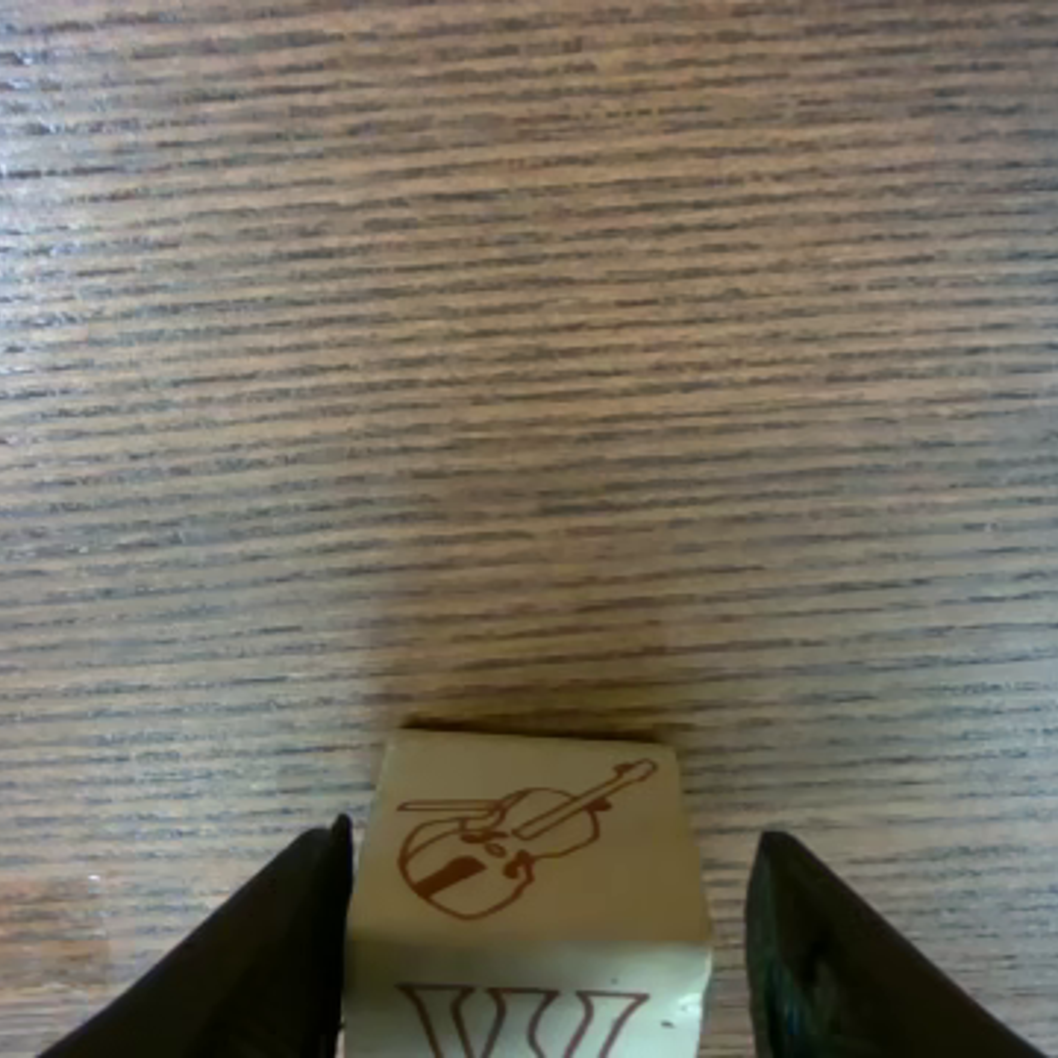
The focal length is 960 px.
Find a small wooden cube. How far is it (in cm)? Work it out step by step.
Pixel: (530, 909)
Endpoints: (354, 894), (700, 894)
Apparent size = 700 - 354 = 346 px
Real size ≈ 3.1 cm
Distance from the camera = focal length · real size / apparent size = 960 · 3.1 / 346 = 8.6 cm
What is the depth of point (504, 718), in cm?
10.4
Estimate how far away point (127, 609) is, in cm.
9.9
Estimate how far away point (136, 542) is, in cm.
9.7
